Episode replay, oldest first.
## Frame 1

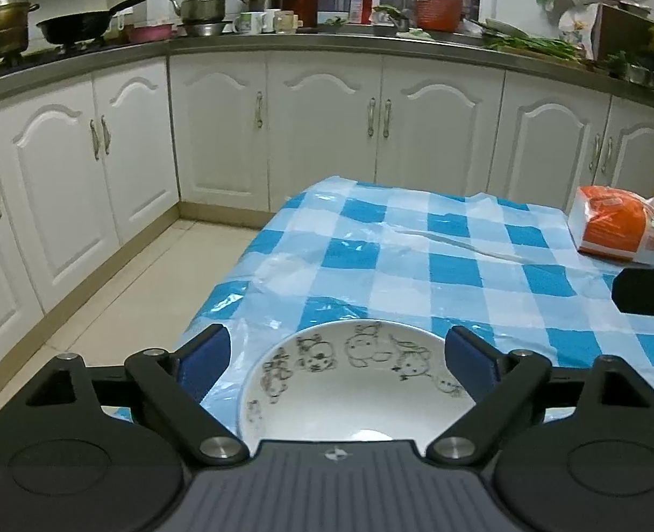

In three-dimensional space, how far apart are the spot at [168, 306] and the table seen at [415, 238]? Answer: Roughly 892 mm.
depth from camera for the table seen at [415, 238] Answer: Roughly 422 mm.
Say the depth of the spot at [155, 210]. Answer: Roughly 1350 mm.
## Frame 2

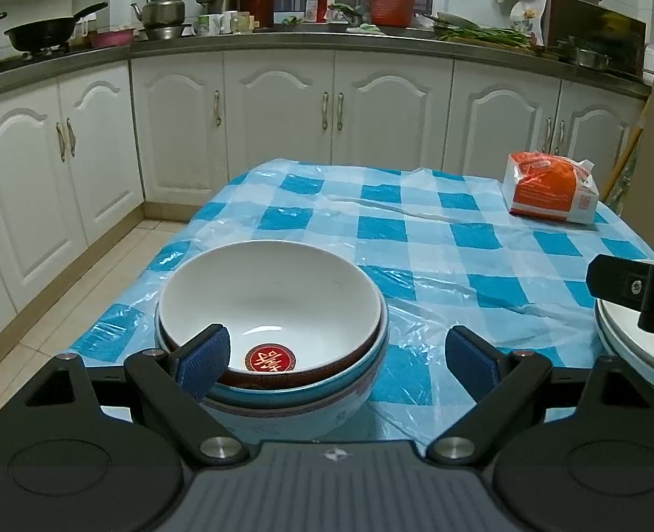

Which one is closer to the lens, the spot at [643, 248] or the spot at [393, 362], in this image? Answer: The spot at [393, 362].
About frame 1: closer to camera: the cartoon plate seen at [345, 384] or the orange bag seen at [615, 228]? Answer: The cartoon plate.
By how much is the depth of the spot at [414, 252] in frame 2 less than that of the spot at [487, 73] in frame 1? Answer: 652 mm.
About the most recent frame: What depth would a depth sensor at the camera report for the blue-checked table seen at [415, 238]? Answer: Roughly 400 mm.
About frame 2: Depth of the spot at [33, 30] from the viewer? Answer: Roughly 879 mm.
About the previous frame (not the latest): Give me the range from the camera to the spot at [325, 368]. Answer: Roughly 197 mm.
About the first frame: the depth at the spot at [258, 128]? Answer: Roughly 1271 mm.
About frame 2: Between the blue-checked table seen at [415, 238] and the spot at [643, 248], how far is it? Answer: Roughly 308 mm.
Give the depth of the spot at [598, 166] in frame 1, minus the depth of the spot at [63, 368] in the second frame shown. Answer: 1001 mm.
